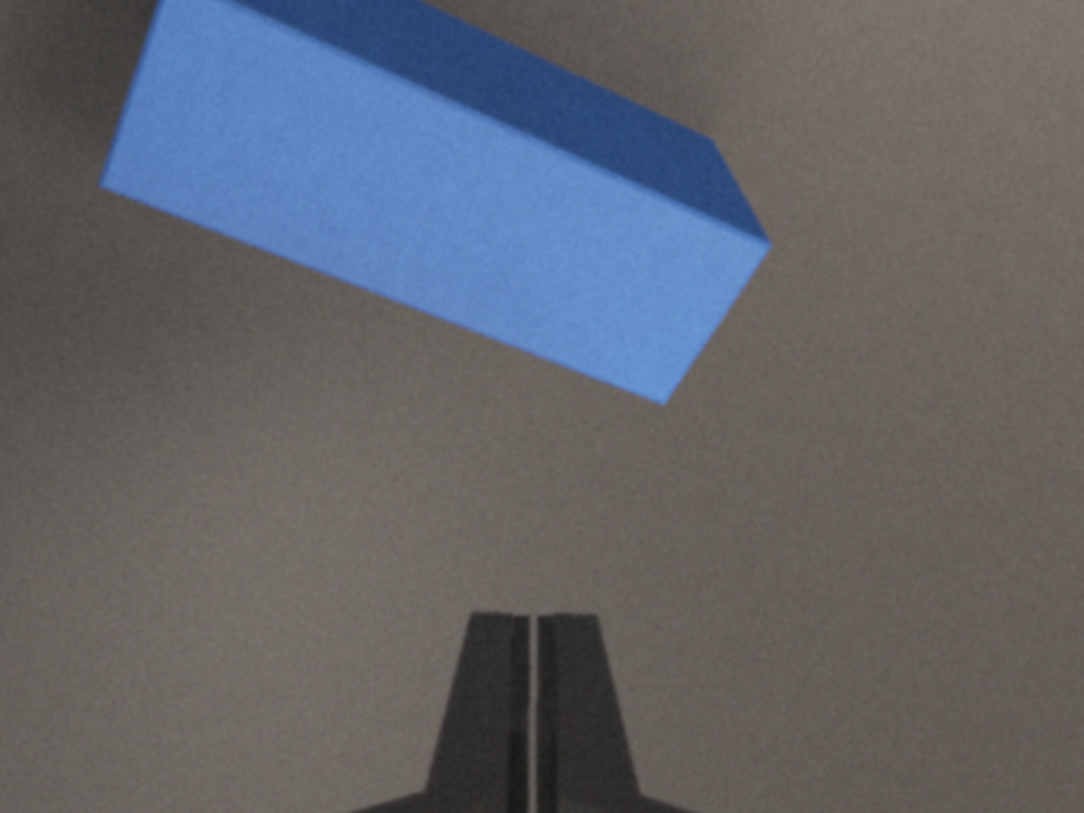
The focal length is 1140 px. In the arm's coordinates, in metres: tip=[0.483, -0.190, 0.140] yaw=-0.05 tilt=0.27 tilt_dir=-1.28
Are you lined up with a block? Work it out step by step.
Block: pixel (428, 161)
Spot straight below the gripper: (489, 289)
Error right in the picture: about -0.008 m
Error up in the picture: about 0.036 m
Picture right, in the arm's axes = (cos(yaw), sin(yaw)) = (cos(-0.05), sin(-0.05)) = (0.999, -0.050)
Picture up, in the arm's axes = (-sin(yaw), cos(yaw)) = (0.050, 0.999)
Move = error right * picture right + error up * picture up = -0.008 * (0.999, -0.050) + 0.036 * (0.050, 0.999) = (-0.006, 0.036) m
Goal = tip + move = (0.483, -0.190) + (-0.006, 0.036) = (0.477, -0.154) m
Distance to move = sqrt((-0.006)^2 + 0.036^2) = 0.036 m
Lined up (within 0.02 m)? 0.036 >= 0.02, so no
